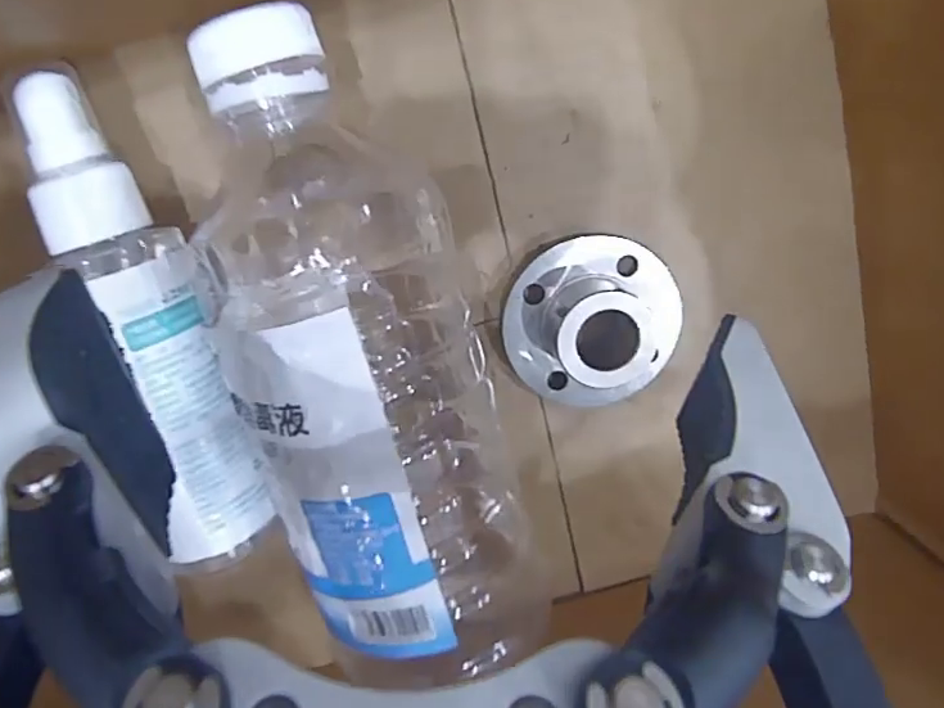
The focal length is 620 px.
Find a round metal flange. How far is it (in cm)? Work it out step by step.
Position in the image: (595, 312)
Opposite edges: (502, 321), (681, 321)
Apparent span = 681 - 502 = 179 px
Physical span ≈ 5.5 cm
Depth = focal length × physical span / apparent span = 620 × 5.5 / 179 = 19.1 cm
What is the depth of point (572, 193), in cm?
19.2
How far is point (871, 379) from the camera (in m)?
0.212
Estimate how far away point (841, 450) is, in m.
0.216
